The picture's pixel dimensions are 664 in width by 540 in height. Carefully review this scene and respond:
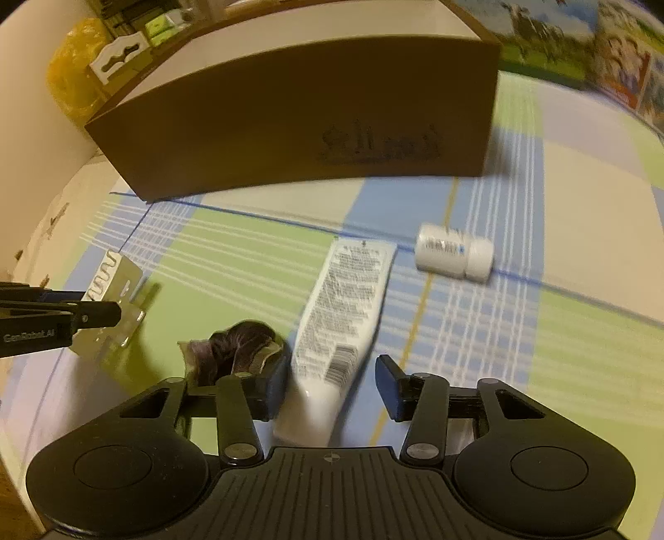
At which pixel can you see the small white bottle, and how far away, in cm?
[454, 256], 17.3 cm

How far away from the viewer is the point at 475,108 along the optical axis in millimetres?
166

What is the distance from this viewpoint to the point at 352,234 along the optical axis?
218mm

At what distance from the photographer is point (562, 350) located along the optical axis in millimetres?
150

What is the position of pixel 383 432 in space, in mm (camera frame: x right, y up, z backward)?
(27, -77, -152)

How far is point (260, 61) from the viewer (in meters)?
0.153

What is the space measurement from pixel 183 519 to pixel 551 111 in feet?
1.432

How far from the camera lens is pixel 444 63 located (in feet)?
0.465

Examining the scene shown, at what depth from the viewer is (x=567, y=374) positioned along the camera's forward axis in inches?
5.60

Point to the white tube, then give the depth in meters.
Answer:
(344, 307), 0.186 meters

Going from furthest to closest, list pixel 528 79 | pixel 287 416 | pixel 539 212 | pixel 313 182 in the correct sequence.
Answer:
pixel 528 79 → pixel 313 182 → pixel 539 212 → pixel 287 416

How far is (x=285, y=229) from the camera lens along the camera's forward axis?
233 millimetres

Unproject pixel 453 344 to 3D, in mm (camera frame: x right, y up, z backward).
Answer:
(70, -33, -168)

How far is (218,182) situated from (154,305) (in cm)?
12.3

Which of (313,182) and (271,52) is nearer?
(271,52)

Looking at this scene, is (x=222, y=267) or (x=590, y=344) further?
(x=222, y=267)

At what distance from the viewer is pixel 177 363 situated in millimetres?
192

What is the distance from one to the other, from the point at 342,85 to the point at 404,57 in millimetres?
44

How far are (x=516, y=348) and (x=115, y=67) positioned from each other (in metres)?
1.539
